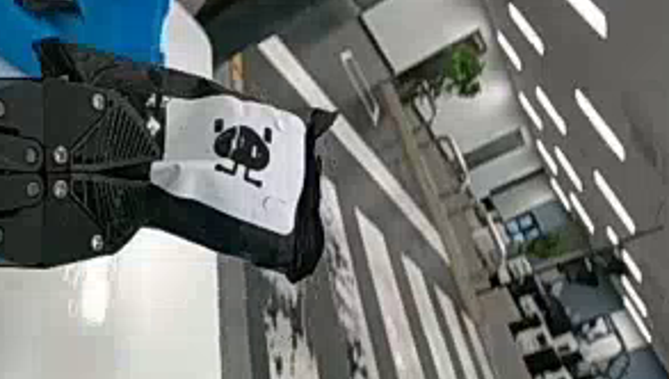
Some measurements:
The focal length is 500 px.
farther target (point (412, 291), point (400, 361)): Point (412, 291).
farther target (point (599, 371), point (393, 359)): Point (599, 371).
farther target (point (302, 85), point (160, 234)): Point (302, 85).
